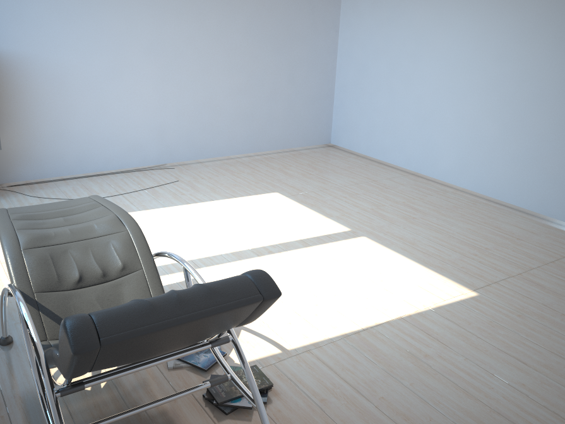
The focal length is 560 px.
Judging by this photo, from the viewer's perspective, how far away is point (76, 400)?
277 centimetres

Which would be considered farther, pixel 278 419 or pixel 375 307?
pixel 375 307

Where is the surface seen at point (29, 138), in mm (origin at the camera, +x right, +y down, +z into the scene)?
(-2633, -768, 5780)

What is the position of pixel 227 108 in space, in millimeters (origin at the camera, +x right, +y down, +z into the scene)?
(-688, -1297, 7000)

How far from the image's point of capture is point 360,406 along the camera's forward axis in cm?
283

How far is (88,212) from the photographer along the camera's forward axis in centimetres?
328

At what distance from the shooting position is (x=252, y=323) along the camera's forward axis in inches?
139

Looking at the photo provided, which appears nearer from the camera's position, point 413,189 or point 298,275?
point 298,275

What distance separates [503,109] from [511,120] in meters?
0.15

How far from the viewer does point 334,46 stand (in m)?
7.64

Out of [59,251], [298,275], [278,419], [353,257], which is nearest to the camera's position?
[278,419]

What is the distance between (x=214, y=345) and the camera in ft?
7.84

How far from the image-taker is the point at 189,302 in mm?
1862

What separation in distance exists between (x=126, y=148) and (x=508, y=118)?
13.6 feet

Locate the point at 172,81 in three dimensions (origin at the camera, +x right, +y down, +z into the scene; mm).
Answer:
(-1276, -1518, 6480)

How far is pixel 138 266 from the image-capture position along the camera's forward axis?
2988mm

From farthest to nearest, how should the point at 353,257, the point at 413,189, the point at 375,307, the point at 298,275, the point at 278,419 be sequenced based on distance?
1. the point at 413,189
2. the point at 353,257
3. the point at 298,275
4. the point at 375,307
5. the point at 278,419

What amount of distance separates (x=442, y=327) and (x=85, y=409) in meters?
2.16

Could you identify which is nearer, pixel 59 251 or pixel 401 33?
pixel 59 251

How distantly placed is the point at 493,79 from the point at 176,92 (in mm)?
3504

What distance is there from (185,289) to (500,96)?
190 inches

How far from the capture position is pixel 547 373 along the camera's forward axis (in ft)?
10.4

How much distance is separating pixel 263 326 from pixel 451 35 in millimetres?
4211
